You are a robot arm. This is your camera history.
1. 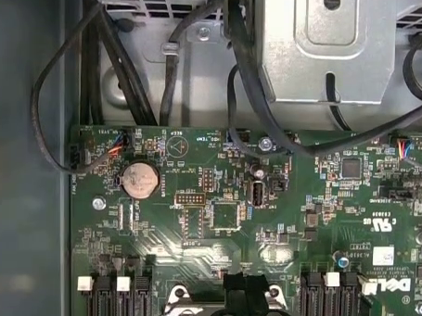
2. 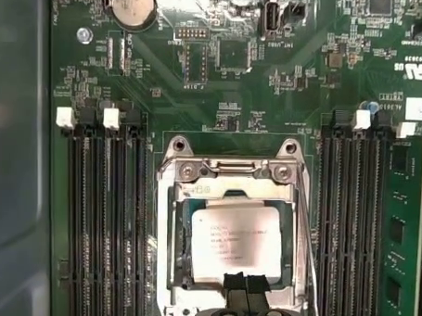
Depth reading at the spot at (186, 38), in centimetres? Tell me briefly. The depth is 18.1 cm.
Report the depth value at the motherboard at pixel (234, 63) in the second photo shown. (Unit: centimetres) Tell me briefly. Estimated at 18.2 cm.
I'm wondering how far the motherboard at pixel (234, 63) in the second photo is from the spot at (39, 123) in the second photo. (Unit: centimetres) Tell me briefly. That's roughly 9.8 cm.
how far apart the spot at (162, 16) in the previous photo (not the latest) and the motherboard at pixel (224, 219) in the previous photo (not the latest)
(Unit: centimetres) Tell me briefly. That's roughly 12.3 cm.
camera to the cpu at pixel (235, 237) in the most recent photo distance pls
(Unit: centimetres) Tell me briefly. About 18.1 cm from the camera.
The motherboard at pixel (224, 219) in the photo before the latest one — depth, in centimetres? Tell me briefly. I'd estimate 21.7 cm.
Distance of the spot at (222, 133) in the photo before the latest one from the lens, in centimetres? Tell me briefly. 21.3 cm or so.
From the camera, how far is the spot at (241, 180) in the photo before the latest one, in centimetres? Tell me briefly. It's roughly 21.5 cm from the lens.
